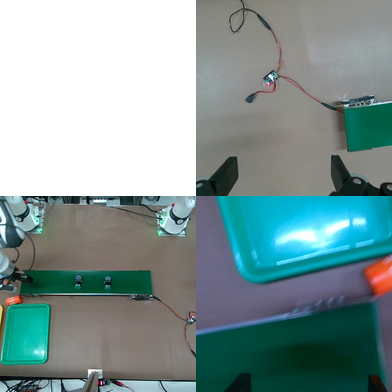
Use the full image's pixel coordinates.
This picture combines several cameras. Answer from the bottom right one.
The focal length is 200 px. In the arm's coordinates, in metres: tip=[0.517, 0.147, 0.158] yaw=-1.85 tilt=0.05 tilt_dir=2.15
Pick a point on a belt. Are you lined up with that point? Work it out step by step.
Belt: at (271, 358)
Going straight down, the gripper lands at: (317, 343)
Offset right in the picture: about -0.060 m
Offset up in the picture: about -0.020 m
Picture right, in the arm's axes = (cos(yaw), sin(yaw)) = (cos(-1.85), sin(-1.85)) = (-0.276, -0.961)
Picture up, in the arm's axes = (-sin(yaw), cos(yaw)) = (0.961, -0.276)
Move = offset right * picture right + offset up * picture up = -0.060 * (-0.276, -0.961) + (-0.020) * (0.961, -0.276) = (-0.003, 0.063) m
Target = tip + move = (0.517, 0.147) + (-0.003, 0.063) = (0.514, 0.210) m
Distance to move = sqrt((-0.003)^2 + 0.063^2) = 0.063 m
Lined up (within 0.02 m)? 0.063 >= 0.02, so no
